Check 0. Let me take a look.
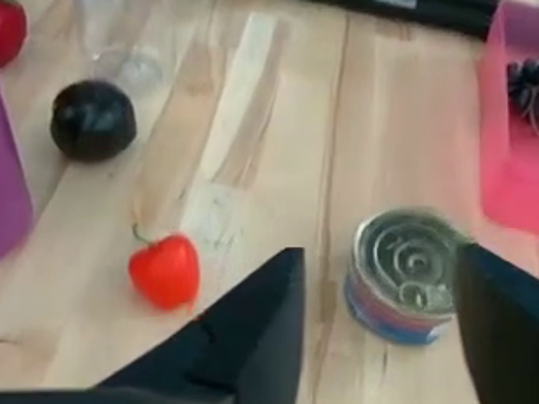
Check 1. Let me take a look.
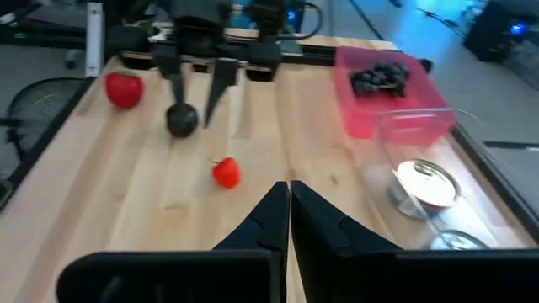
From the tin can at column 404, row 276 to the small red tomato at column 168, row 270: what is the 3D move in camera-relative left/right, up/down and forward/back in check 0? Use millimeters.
139 to the left; 5 up; 15 back
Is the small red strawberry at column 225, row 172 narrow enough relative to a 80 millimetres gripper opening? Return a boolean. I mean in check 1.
True
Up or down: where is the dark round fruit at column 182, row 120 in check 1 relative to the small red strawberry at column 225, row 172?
up
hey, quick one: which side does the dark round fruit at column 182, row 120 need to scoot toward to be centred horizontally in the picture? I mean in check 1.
right
